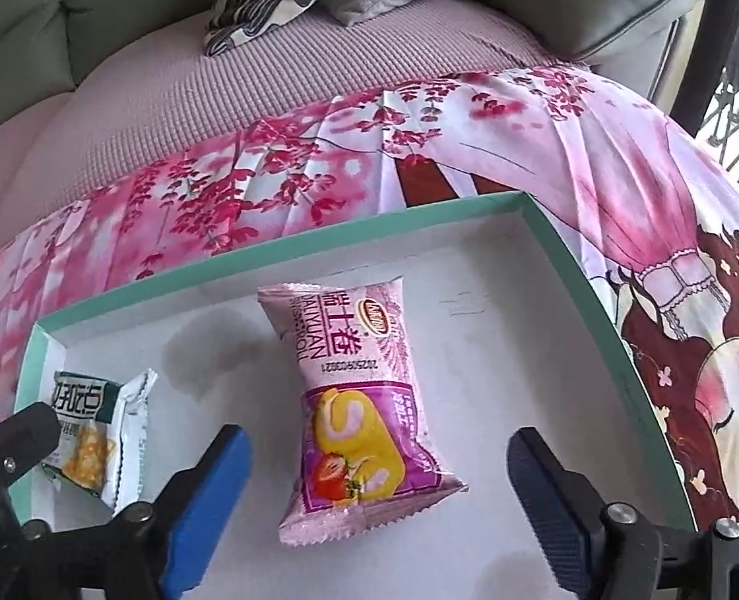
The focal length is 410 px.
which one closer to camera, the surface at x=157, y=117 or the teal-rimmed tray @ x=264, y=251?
teal-rimmed tray @ x=264, y=251
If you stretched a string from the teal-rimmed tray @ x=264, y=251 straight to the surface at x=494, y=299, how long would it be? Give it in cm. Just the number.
11.4
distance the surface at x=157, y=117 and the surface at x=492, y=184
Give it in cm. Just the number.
33.1
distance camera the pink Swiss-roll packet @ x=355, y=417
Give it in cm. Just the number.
12.8
